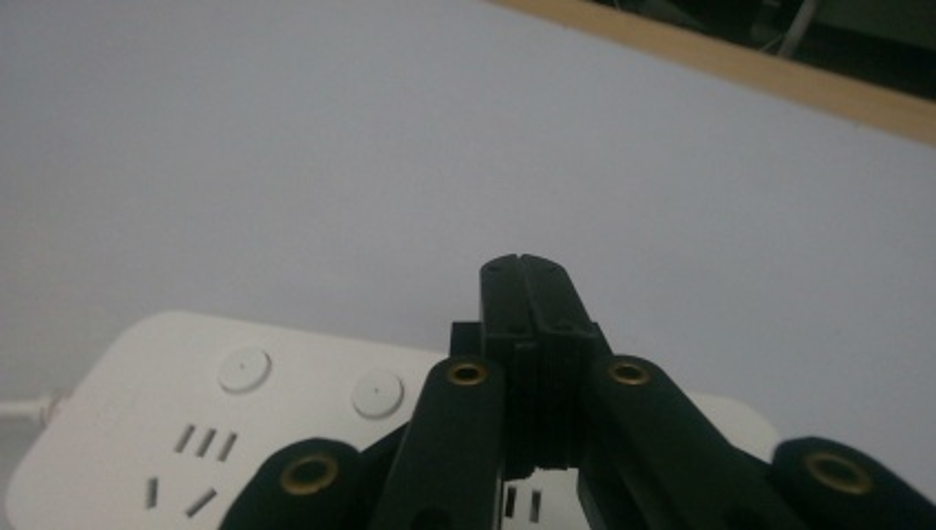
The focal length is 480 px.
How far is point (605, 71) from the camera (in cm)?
32.4
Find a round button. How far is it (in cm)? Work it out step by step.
Location: (246, 369)
Endpoints: (219, 371), (268, 371)
Span in the image = 268 − 219 = 49 px
Actual span ≈ 1.5 cm
Distance from the camera = focal length × actual span ÷ span in the image = 480 × 1.5 ÷ 49 = 14.7 cm
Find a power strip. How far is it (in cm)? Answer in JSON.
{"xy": [208, 389], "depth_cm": 14.0}
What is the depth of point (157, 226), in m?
0.23
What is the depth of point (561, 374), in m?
0.07
